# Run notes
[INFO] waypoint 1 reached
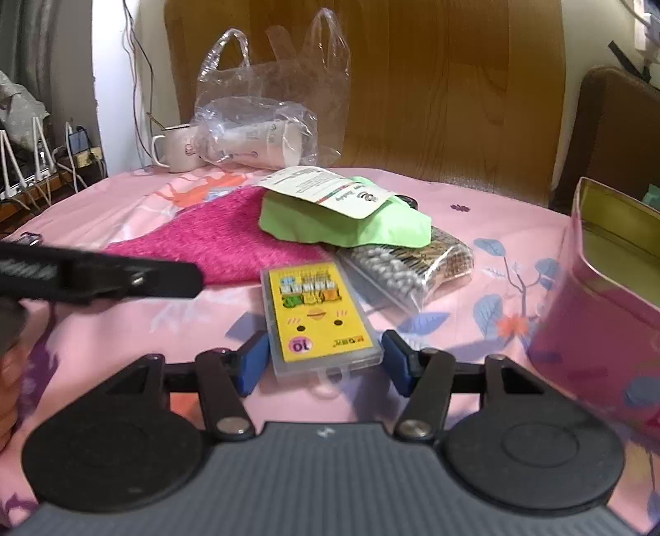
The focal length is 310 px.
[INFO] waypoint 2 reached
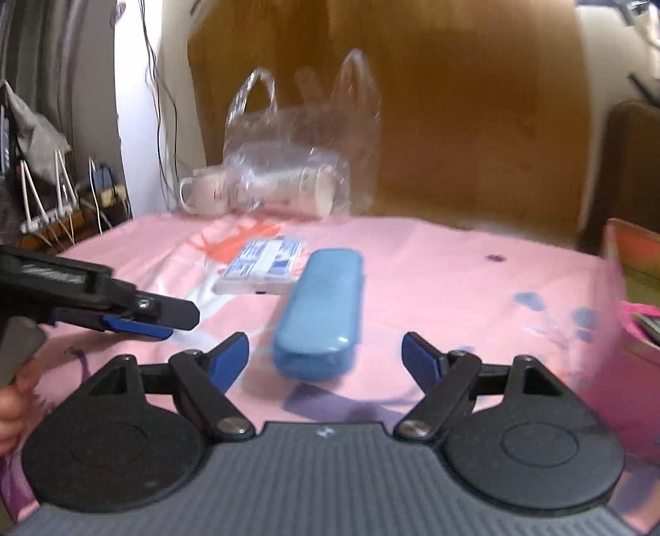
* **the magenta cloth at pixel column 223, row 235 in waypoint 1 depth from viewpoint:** 243 millimetres
